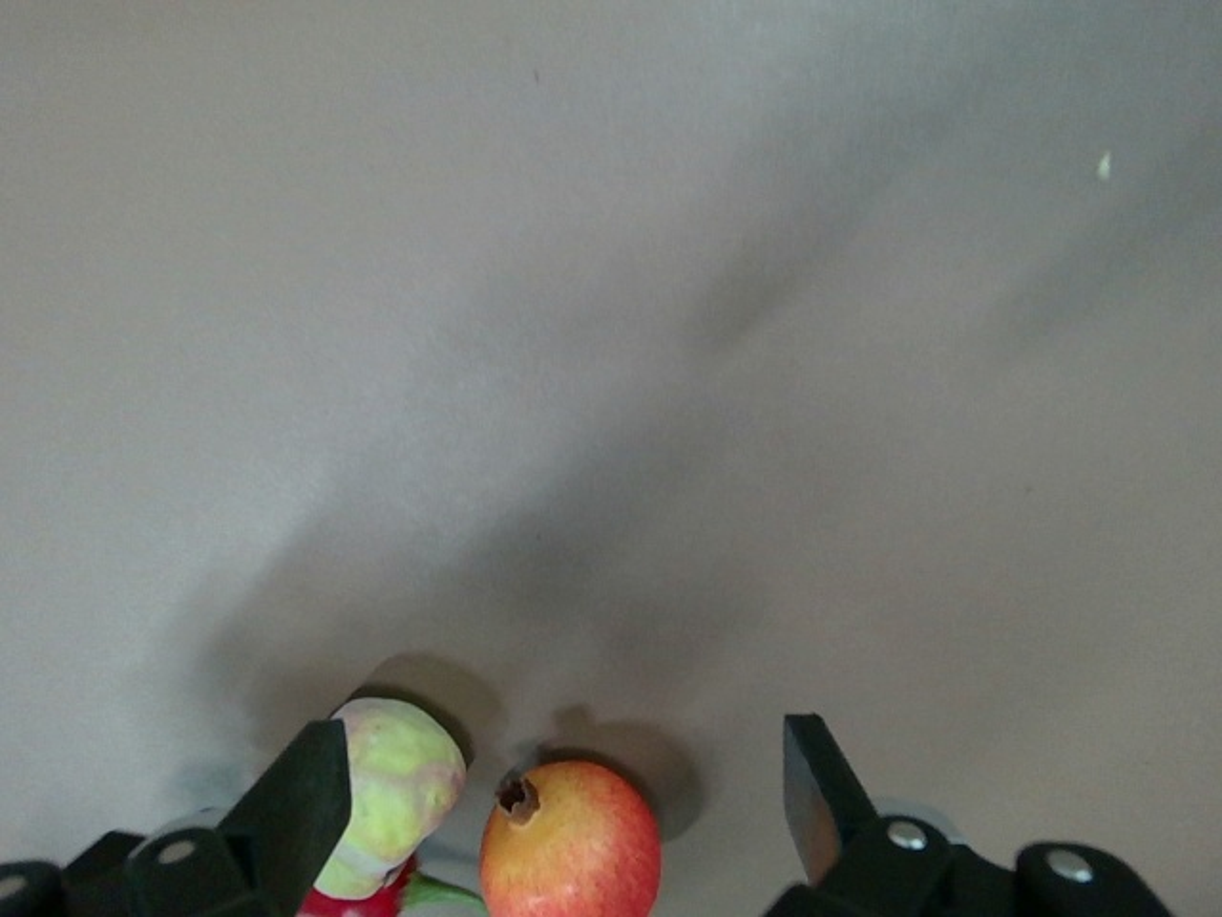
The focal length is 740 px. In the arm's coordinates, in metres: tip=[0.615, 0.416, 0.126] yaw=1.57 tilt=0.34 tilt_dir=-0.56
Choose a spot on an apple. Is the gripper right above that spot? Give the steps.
Apple: at (568, 841)
Where the gripper would land: (643, 495)
Error right in the picture ≈ -0.022 m
Error up in the picture ≈ -0.128 m
Picture right, in the arm's axes = (cos(yaw), sin(yaw)) = (cos(1.57), sin(1.57)) = (0.001, 1.000)
Picture up, in the arm's axes = (-sin(yaw), cos(yaw)) = (-1.000, 0.001)
Move = error right × picture right + error up × picture up = -0.022 × (0.001, 1.000) + (-0.128) × (-1.000, 0.001) = (0.128, -0.022) m
Goal = tip + move = (0.615, 0.416) + (0.128, -0.022) = (0.743, 0.394) m
Length of the move = √(0.128² + (-0.022)²) = 0.130 m
Lined up (within 0.02 m)? 0.130 ≥ 0.02, so no
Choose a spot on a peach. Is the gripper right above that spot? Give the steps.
Peach: at (392, 791)
Where the gripper would land: (643, 495)
Error right in the picture ≈ -0.092 m
Error up in the picture ≈ -0.113 m
Picture right, in the arm's axes = (cos(yaw), sin(yaw)) = (cos(1.57), sin(1.57)) = (0.001, 1.000)
Picture up, in the arm's axes = (-sin(yaw), cos(yaw)) = (-1.000, 0.001)
Move = error right × picture right + error up × picture up = -0.092 × (0.001, 1.000) + (-0.113) × (-1.000, 0.001) = (0.113, -0.092) m
Goal = tip + move = (0.615, 0.416) + (0.113, -0.092) = (0.728, 0.324) m
Length of the move = √(0.113² + (-0.092)²) = 0.146 m
Lined up (within 0.02 m)? 0.146 ≥ 0.02, so no
